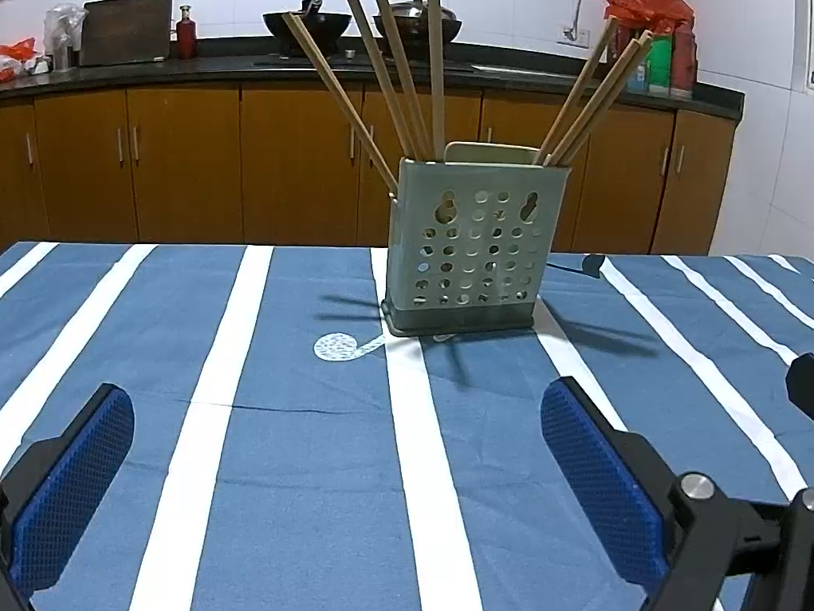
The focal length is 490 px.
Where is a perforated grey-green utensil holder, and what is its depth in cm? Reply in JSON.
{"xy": [474, 217], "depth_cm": 35.8}
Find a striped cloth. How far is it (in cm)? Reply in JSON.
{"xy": [350, 551], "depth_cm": 21.0}
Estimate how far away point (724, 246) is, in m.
1.631
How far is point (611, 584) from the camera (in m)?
0.175
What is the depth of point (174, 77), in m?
1.443
